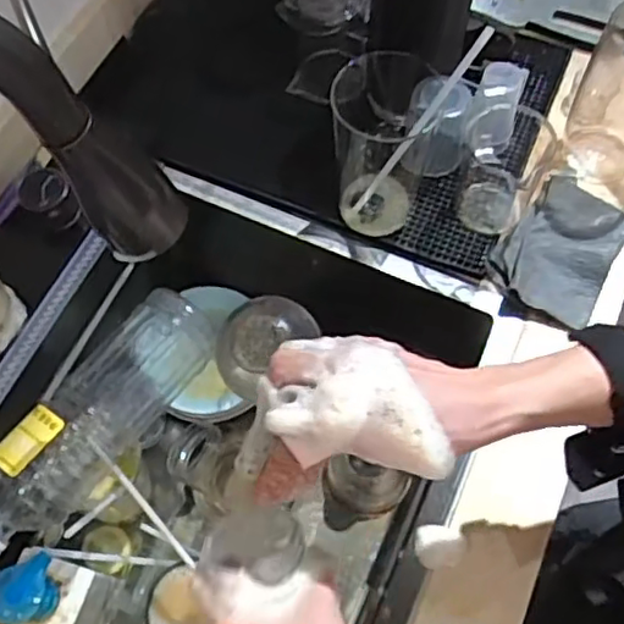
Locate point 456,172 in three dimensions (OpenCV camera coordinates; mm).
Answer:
(138, -134, 703)

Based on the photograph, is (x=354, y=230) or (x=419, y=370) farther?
(x=354, y=230)

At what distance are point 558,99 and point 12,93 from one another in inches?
22.59

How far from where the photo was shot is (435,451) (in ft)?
1.333

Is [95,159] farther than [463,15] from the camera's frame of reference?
No

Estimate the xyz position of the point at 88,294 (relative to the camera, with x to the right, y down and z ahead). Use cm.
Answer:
(-20.9, -1.6, 67.2)

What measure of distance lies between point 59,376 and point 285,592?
33.1cm

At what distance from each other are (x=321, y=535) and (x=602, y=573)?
1.005 feet

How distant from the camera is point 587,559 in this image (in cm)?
52.8

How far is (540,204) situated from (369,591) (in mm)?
397

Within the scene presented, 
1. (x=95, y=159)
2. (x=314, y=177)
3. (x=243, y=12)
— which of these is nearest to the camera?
(x=95, y=159)

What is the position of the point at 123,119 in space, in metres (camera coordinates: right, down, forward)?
(-0.175, -0.179, 0.669)

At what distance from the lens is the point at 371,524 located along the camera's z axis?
743 mm

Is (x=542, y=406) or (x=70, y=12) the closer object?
(x=542, y=406)

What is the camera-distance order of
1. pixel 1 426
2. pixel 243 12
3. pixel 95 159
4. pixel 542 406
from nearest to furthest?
pixel 95 159
pixel 542 406
pixel 1 426
pixel 243 12

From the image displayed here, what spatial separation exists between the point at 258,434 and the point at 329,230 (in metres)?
0.283

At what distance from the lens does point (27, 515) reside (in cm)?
56.1

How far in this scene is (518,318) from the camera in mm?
638

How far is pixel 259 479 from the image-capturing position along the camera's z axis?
1.455ft

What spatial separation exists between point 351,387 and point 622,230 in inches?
14.83

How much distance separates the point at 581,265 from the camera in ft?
2.126

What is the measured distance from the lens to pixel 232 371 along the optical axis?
56.0 centimetres

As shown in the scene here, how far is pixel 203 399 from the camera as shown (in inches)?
29.39
